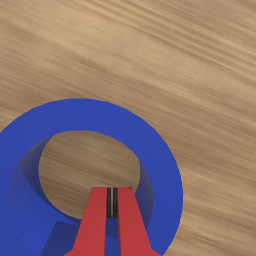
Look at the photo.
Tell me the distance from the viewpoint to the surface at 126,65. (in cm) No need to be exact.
15cm.
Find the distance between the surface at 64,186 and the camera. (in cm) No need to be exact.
16cm.
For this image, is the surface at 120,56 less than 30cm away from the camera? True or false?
True.
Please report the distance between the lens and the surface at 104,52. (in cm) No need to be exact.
15cm.
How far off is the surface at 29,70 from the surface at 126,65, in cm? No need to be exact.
7cm.
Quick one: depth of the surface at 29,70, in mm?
145mm.
